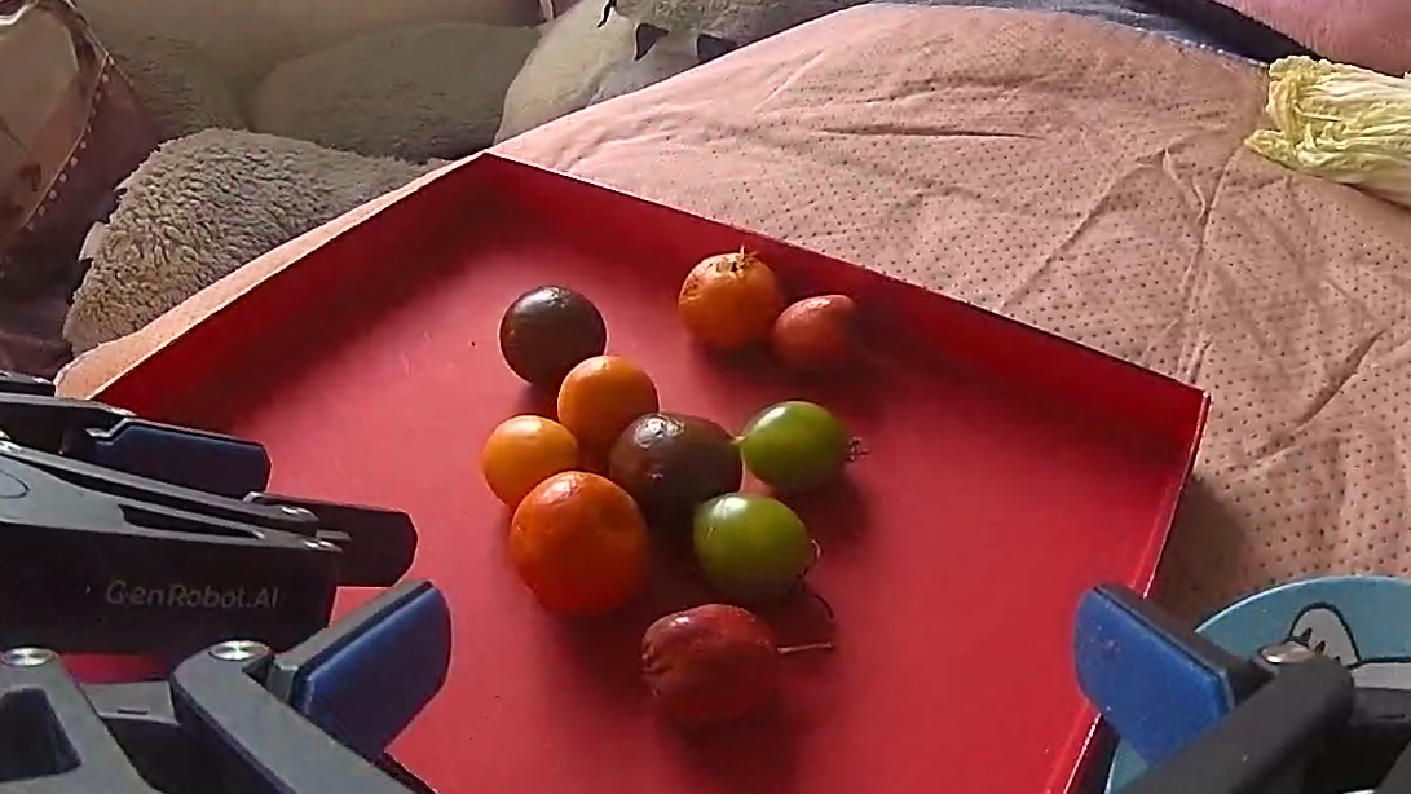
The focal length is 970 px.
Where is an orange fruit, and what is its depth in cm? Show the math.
Pixel: (576, 533)
Edge pixels: (547, 480), (612, 610)
Span in pixels = sqrt((612 - 547)^2 + (610 - 480)^2) = 145 px
Physical span: about 4.0 cm
Distance = focal length * physical span / span in pixels = 970 * 4.0 / 145 = 26.8 cm
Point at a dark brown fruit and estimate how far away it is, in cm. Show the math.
Pixel: (555, 329)
Edge pixels: (508, 364), (590, 302)
Span in pixels = sqrt((590 - 508)^2 + (364 - 302)^2) = 103 px
Physical span: about 3.7 cm
Distance = focal length * physical span / span in pixels = 970 * 3.7 / 103 = 34.8 cm
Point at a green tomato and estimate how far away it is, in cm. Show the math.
Pixel: (755, 550)
Edge pixels: (730, 494), (773, 595)
Span in pixels = sqrt((773 - 730)^2 + (595 - 494)^2) = 110 px
Physical span: about 3.1 cm
Distance = focal length * physical span / span in pixels = 970 * 3.1 / 110 = 27.3 cm
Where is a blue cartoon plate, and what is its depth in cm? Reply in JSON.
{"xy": [1396, 631], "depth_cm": 24.8}
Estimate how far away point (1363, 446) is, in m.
0.32
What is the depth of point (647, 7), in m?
0.98
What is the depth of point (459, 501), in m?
0.31
